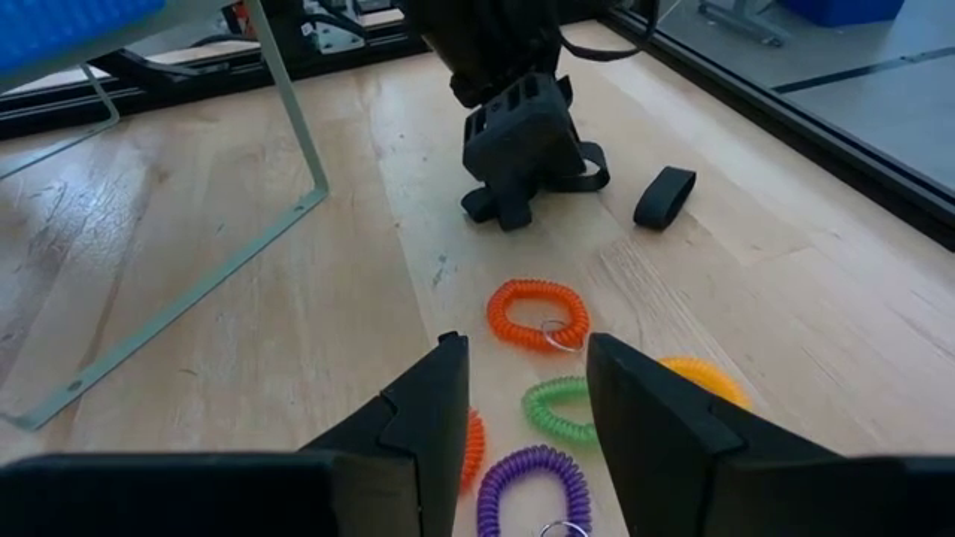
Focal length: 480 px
On the wrist cam picture, the blue tray seen at (48, 24) is away from where the fingers aim, vertically, by 8 cm up.
The along-axis distance from the fingertips to the blue tray seen at (48, 24) works out to 11 cm.
Aligning the TCP with the blue tray seen at (48, 24) requires a shift to the left.
